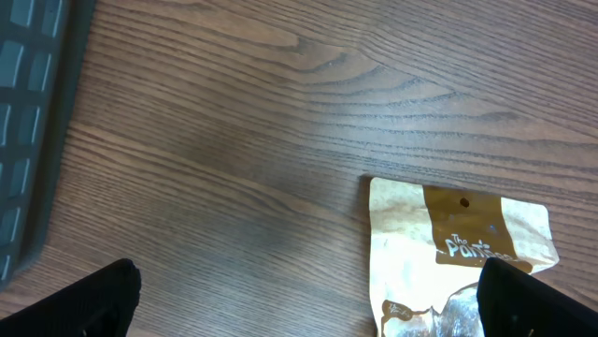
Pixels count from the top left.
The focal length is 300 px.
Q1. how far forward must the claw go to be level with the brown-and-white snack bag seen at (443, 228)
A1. about 5.0 in

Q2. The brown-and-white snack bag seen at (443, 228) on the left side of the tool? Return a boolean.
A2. false

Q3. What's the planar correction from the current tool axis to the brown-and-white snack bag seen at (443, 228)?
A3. right 4.5 in / down 3.0 in

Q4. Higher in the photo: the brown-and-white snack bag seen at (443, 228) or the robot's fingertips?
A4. the brown-and-white snack bag seen at (443, 228)

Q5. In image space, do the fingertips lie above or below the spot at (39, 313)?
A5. above

